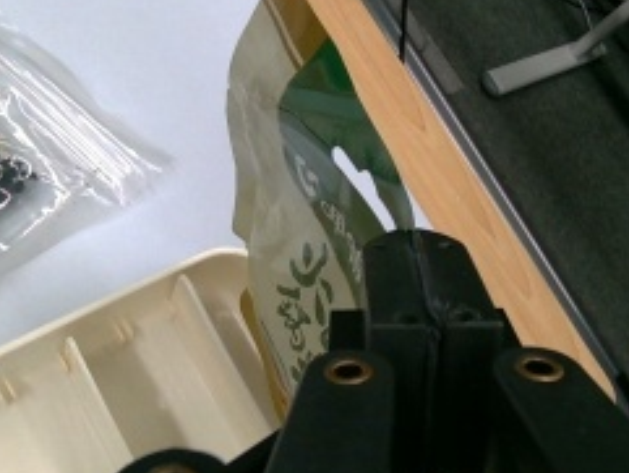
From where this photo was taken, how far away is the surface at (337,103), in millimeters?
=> 125 mm
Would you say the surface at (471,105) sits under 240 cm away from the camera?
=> yes
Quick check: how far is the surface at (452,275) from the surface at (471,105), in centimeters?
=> 136.7 cm
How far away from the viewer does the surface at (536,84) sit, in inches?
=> 58.2 in
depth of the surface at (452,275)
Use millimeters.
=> 91 mm
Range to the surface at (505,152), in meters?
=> 1.359 m
